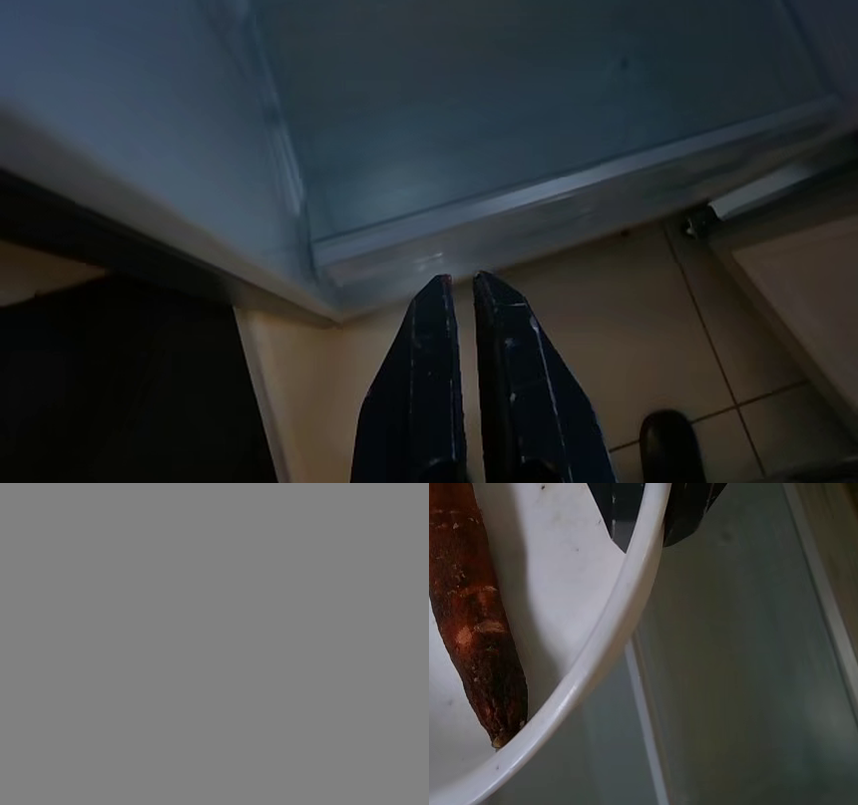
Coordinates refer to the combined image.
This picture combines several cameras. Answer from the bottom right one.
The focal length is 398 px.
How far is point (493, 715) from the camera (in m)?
0.11
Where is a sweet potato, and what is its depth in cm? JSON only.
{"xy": [462, 605], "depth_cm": 12.0}
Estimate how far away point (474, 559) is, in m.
0.13
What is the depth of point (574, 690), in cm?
7.2
